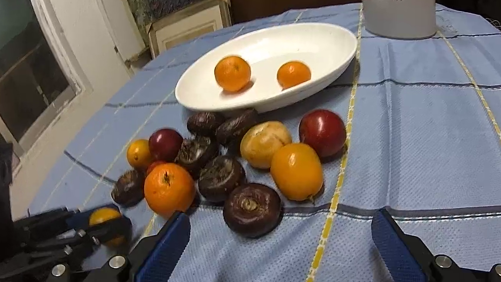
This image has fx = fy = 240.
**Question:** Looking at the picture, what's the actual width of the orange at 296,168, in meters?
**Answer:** roughly 0.034 meters

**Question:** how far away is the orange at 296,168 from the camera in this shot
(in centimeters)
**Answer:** roughly 15.7 centimeters

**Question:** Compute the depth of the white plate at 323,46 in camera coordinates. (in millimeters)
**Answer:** roughly 336 millimeters

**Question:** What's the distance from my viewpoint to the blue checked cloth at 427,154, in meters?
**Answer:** roughly 0.166 meters

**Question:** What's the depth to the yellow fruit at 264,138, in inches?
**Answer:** roughly 7.2 inches

